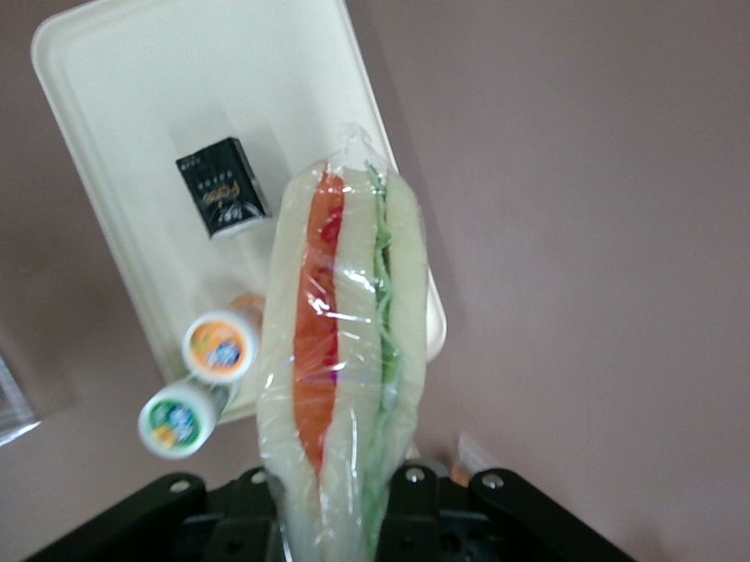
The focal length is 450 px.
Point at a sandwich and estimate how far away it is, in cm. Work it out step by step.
Pixel: (339, 351)
Edges: (261, 341), (425, 345)
Size in the image = sqrt((425 - 261)**2 + (345 - 341)**2) = 164 px
Physical size ~ 4.8 cm
Distance from the camera = focal length * physical size / size in the image = 450 * 4.8 / 164 = 13.2 cm
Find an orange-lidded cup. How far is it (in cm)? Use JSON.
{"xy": [220, 345], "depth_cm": 33.2}
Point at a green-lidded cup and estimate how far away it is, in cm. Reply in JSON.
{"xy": [174, 423], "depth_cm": 35.3}
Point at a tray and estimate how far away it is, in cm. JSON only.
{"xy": [129, 95], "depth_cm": 38.5}
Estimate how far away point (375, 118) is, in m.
0.384
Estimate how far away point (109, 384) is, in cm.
43.7
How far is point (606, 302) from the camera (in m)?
0.411
